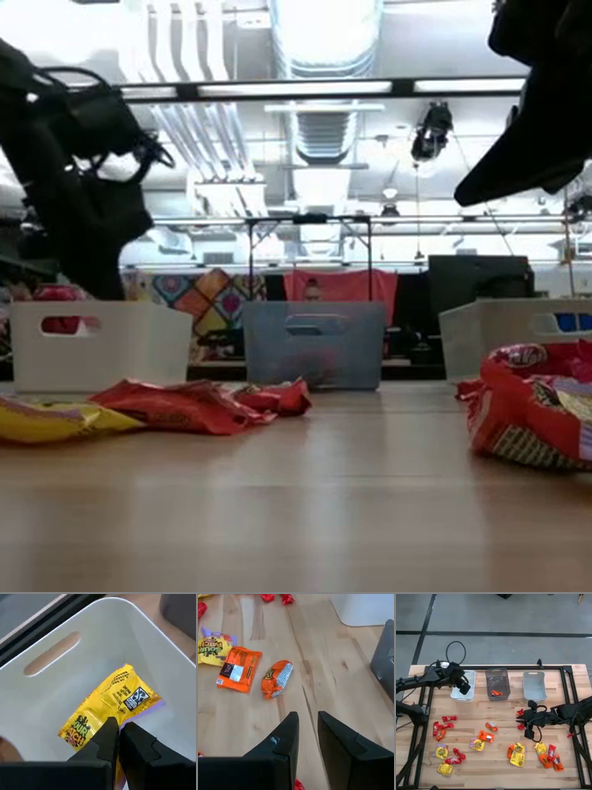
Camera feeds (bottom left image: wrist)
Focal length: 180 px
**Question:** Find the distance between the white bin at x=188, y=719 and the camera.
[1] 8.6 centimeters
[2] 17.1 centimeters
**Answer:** 2

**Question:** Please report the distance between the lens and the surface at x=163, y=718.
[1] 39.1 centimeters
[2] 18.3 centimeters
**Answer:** 2

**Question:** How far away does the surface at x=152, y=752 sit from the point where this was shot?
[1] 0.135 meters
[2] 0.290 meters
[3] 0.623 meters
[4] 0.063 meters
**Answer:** 4

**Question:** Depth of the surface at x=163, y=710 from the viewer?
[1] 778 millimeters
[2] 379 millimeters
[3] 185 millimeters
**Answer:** 3

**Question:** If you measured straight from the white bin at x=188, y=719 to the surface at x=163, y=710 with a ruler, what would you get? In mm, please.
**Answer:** 26 millimeters

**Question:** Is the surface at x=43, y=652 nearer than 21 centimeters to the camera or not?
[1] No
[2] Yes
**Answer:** 2

